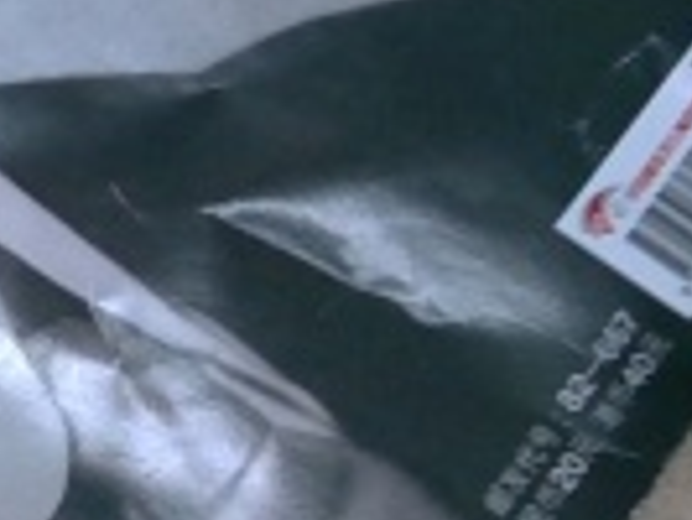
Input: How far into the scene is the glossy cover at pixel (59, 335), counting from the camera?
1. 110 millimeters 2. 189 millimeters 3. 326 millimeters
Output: 1.
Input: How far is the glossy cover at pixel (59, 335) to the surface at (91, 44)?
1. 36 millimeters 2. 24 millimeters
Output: 1.
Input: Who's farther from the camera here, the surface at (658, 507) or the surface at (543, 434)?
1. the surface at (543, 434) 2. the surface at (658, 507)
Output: 2.
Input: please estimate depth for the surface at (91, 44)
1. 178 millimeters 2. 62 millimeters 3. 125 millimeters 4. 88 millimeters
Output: 3.
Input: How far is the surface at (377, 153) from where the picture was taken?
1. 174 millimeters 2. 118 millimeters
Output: 2.
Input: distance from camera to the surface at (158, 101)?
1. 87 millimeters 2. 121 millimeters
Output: 2.
